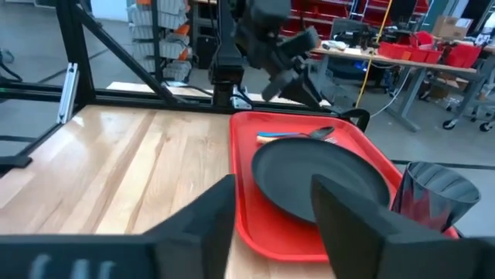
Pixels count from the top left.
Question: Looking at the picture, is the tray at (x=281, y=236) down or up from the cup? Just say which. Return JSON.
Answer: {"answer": "down"}

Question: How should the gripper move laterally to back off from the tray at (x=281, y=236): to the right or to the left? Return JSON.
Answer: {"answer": "left"}

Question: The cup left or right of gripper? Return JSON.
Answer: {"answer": "right"}

